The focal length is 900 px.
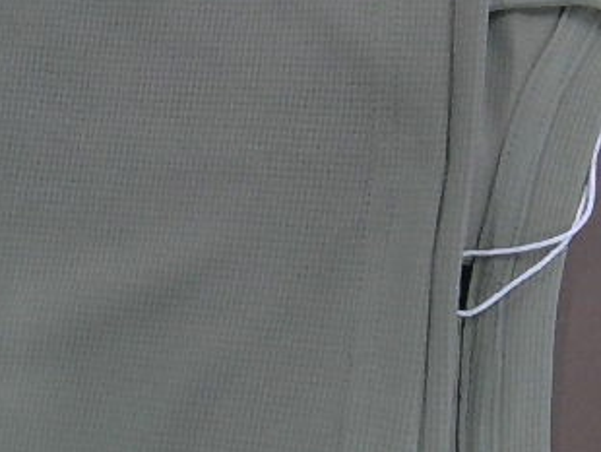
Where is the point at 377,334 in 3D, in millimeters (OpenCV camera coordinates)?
(23, 33, 274)

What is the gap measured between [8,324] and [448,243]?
137 millimetres

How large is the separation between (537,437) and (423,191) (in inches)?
3.15

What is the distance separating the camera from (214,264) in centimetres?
27.4

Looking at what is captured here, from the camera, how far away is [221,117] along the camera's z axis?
0.908ft

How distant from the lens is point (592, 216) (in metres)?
0.278

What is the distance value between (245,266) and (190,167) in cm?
3.5

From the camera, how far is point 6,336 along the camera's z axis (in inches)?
10.67

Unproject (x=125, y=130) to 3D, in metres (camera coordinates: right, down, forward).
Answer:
(-0.055, -0.030, 0.275)

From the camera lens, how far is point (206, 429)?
0.272 meters

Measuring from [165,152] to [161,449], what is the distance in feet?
0.299

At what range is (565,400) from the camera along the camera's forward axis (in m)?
0.275

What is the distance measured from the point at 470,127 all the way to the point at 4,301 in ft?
0.500

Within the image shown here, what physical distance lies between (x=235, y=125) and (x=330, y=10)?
4.6 cm

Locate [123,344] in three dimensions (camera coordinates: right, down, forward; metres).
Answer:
(-0.054, 0.036, 0.271)

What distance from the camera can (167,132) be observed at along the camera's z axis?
27.5cm

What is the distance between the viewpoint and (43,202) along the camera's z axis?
0.274 m

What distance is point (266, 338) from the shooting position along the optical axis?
27.4 centimetres
